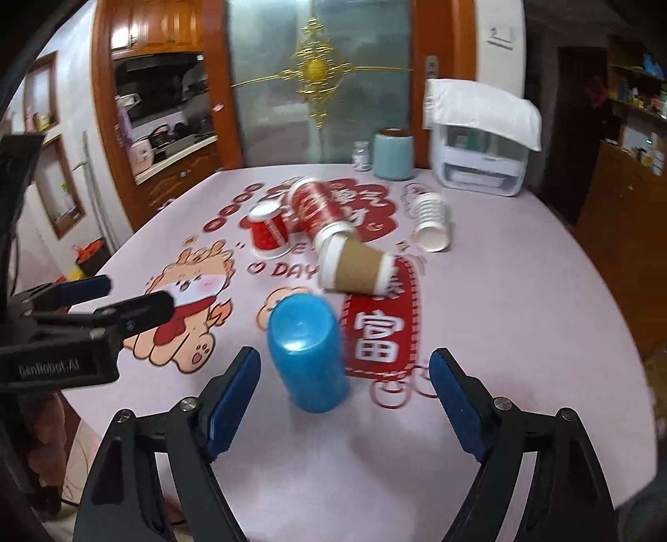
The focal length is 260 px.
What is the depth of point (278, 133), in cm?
76.0
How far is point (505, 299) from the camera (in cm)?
32.2
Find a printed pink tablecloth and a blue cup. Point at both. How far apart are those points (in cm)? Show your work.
Printed pink tablecloth: pixel (521, 317), depth ≈ 29.7 cm
Blue cup: pixel (307, 352), depth ≈ 16.5 cm
Difference in the image plane ≈ 27.4 cm
Depth difference = 29.7 − 16.5 = 13.2 cm
Total distance = √(difference in the image plane² + depth difference²) = √(27.4² + 13.2²) = 30.4 cm
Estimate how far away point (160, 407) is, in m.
0.217
